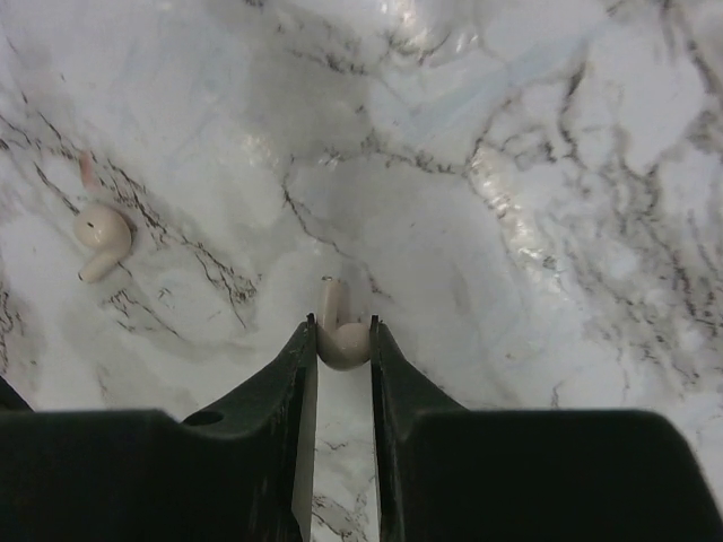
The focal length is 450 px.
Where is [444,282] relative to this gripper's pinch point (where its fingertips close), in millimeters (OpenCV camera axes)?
(34, -16, 7)

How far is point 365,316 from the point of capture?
0.534 feet

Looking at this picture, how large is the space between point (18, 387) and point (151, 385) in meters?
0.059

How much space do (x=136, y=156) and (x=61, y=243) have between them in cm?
4.6

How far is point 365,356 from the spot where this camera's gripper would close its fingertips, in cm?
1.4

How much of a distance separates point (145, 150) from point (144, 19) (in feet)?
0.129

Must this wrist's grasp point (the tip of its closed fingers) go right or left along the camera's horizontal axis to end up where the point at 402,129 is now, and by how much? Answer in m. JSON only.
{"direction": "right", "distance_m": 0.018}

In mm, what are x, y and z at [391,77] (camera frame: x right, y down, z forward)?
(8, -60, 135)

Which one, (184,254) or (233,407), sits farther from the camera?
(184,254)

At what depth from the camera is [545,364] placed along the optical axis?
16.5 centimetres

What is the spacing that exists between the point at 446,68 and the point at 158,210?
106mm

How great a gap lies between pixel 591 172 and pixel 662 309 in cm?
5.8

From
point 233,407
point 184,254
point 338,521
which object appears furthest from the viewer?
point 338,521

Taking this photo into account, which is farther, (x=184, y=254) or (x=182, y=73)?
(x=184, y=254)

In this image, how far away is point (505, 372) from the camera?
16.7 centimetres

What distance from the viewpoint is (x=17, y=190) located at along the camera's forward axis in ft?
0.507

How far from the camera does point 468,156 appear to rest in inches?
5.56

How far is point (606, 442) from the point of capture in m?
0.032

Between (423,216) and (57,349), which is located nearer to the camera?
(423,216)

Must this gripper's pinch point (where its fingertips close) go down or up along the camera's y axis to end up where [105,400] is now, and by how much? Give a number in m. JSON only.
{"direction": "down", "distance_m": 0.033}

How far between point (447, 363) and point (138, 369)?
0.403 feet

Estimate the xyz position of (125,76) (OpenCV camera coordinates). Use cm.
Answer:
(-7.6, -6.3, 13.9)

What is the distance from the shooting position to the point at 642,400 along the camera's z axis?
0.168 meters

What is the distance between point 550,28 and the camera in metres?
0.128

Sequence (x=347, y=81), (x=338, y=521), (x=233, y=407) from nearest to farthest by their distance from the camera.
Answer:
(x=233, y=407) → (x=347, y=81) → (x=338, y=521)

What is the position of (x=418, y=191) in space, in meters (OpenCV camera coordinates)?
(0.018, -0.027, 0.146)

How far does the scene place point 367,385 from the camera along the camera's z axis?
17.3cm
